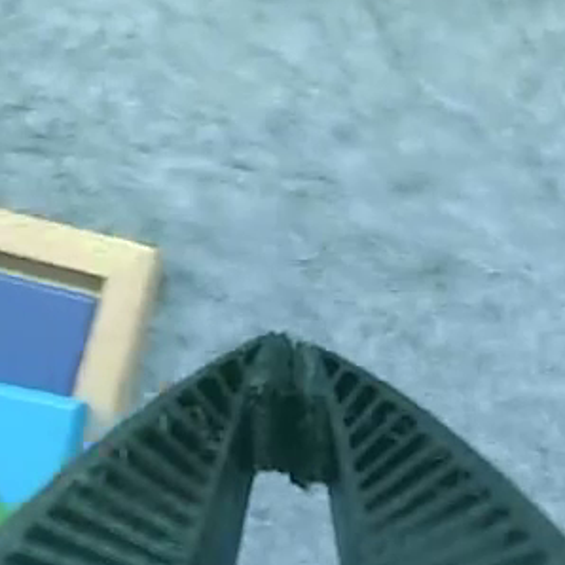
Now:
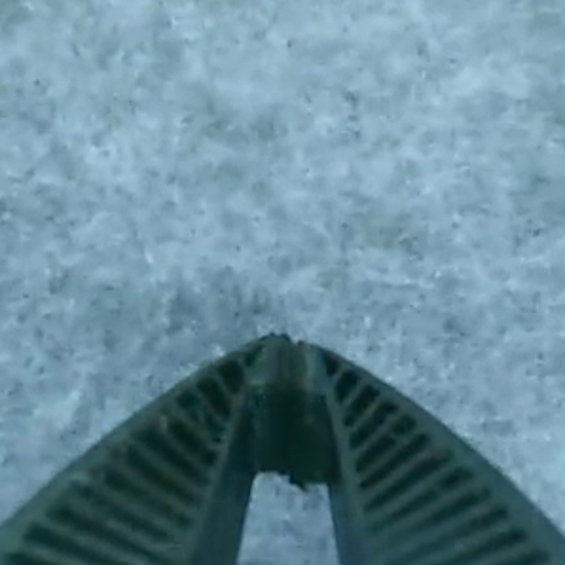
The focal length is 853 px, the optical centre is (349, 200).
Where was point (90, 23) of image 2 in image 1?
hidden
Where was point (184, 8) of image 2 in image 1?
[403, 352]
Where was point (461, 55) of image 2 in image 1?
out of view
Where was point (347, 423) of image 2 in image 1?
on the gripper
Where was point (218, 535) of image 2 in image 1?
on the gripper
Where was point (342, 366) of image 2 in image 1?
on the gripper
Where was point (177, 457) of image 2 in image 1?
on the gripper
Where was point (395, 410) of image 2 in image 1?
on the gripper
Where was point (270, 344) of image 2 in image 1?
on the gripper
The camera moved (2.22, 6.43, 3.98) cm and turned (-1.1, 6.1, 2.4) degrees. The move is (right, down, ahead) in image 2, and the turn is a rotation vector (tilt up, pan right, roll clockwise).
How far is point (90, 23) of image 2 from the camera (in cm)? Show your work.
Same point in image 1: hidden, so can't triangulate
Depth ~ 15.1 cm
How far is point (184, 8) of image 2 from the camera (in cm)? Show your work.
Same point in image 1: (403, 352)
Lens distortion: small
Without the rotation = (403, 352) rotated by (1.1, -6.1, -2.4) degrees = (318, 334)
Disparity in y = 334 - 8 = 326 px
Pixels from centre = 334 - 200 = 134 px
Depth = (focal length * move down - pixels from centre * move ahead) / disparity = (853 * 6.43 - 134 * 3.98) / 326 = (5484.79 - 533.32) / 326 = 4951.47 / 326 = 15.2 cm
